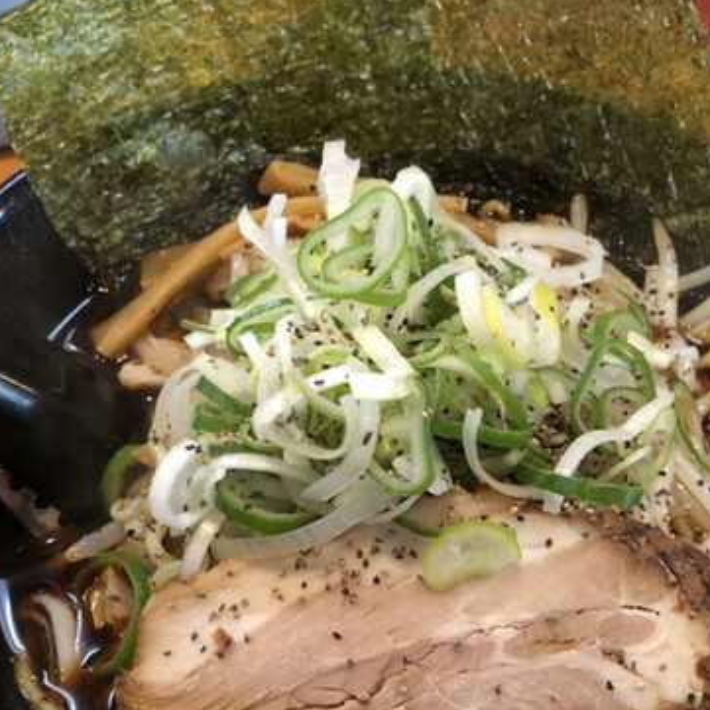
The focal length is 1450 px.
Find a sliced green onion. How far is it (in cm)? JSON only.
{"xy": [579, 486], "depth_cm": 27.9}
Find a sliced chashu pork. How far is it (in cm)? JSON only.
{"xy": [437, 663], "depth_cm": 26.8}
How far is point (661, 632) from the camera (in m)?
0.27
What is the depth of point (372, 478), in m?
0.27
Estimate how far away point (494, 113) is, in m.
0.36
